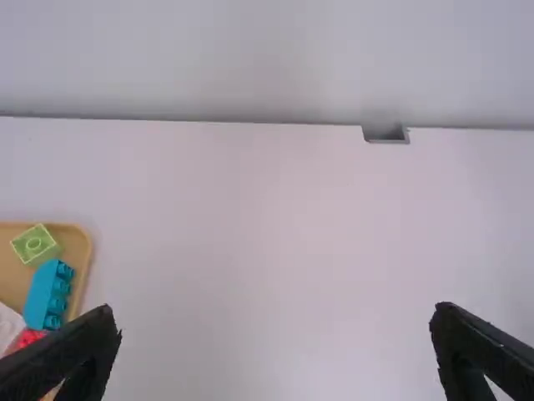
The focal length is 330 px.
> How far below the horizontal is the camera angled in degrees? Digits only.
61
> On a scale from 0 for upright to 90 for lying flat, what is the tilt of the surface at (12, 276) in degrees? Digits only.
89
